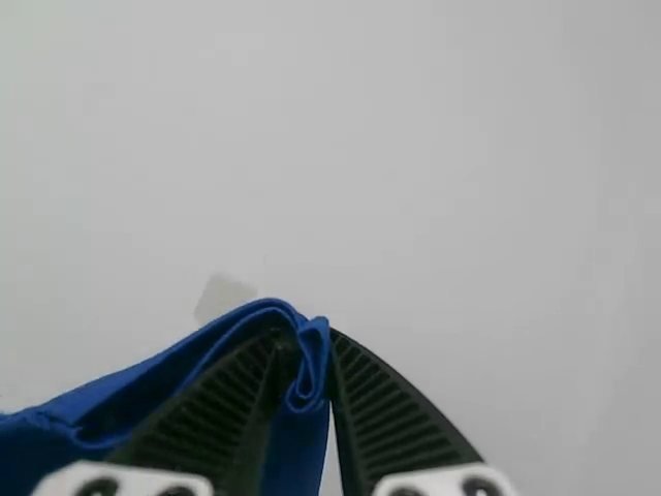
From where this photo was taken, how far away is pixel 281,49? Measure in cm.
41.8cm
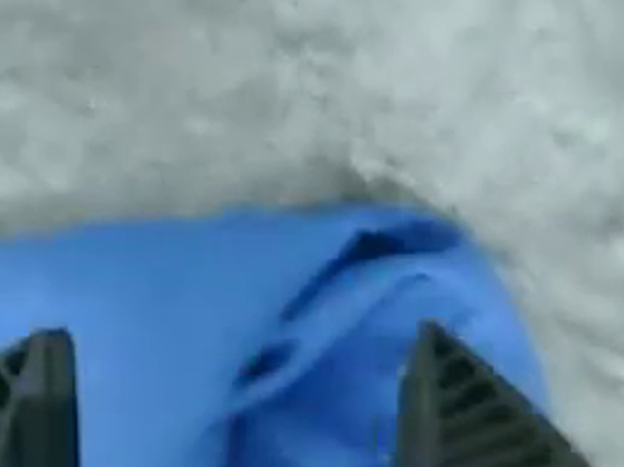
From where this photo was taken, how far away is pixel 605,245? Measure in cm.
25.6cm
